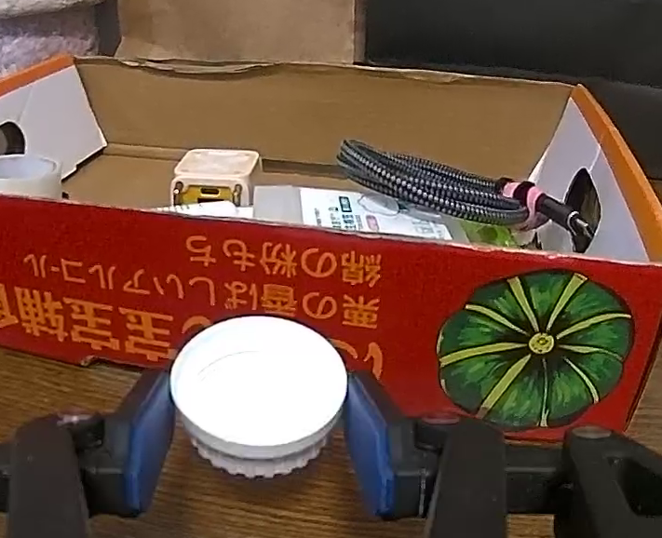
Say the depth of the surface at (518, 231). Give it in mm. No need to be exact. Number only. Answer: 286
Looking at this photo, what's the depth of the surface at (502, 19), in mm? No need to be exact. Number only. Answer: 430
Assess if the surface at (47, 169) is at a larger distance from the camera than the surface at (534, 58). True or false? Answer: false
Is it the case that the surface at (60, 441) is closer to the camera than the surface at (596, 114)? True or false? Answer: true
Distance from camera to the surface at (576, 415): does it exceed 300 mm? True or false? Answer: false
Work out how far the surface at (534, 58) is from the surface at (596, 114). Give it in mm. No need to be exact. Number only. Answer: 135
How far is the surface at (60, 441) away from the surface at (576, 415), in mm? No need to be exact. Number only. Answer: 171
